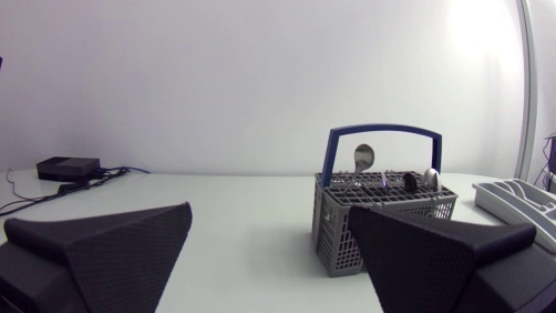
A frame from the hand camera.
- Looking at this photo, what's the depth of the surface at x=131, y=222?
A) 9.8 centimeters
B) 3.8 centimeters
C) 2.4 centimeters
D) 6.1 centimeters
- D
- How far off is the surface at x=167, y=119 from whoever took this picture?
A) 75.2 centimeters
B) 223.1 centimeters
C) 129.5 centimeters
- A
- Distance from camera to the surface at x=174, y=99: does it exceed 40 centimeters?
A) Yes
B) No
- A
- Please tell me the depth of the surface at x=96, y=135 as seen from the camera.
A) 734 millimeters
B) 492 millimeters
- A
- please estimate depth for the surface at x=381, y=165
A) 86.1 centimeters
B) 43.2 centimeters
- A
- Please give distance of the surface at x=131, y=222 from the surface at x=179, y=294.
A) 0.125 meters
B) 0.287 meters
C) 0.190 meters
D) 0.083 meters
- B
